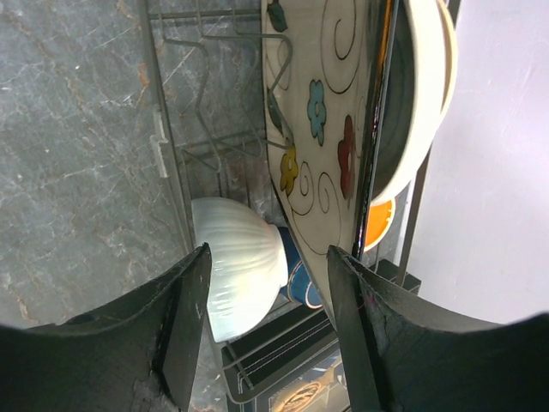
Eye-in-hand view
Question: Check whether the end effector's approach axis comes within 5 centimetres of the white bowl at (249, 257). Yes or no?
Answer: no

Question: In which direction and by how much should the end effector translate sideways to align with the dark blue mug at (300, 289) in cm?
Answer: 2.9 centimetres right

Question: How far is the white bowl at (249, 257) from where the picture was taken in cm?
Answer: 24.2 centimetres

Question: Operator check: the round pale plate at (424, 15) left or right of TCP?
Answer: right

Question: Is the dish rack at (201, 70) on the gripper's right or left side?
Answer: left

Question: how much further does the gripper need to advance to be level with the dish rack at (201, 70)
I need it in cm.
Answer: 19.1 centimetres

